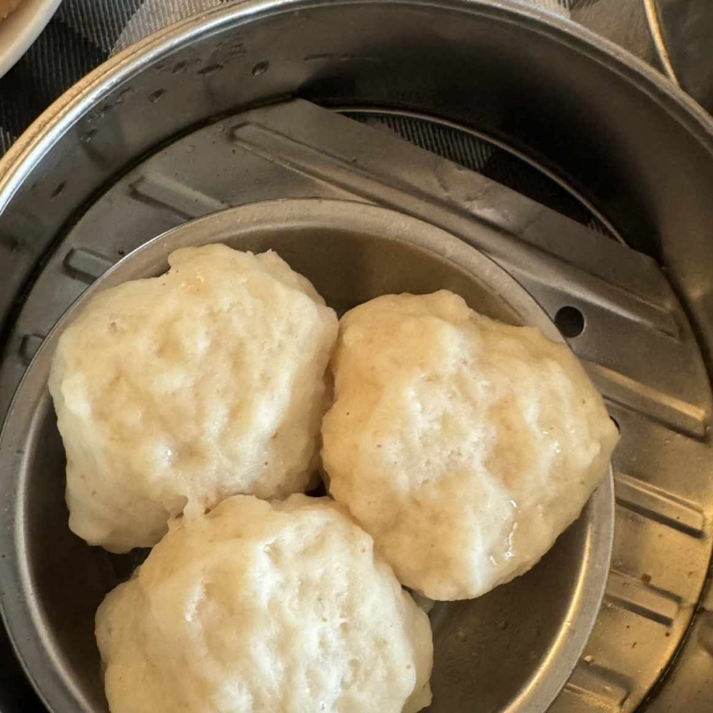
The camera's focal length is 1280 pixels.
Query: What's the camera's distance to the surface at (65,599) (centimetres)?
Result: 24.6 cm
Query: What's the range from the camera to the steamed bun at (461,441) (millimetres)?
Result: 231 mm
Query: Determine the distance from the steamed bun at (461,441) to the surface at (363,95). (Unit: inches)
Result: 3.8 in
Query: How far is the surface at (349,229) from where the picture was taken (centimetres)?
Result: 26.1 cm
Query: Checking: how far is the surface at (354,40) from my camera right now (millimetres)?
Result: 270 mm
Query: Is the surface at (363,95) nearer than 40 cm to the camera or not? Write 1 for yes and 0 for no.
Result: 1
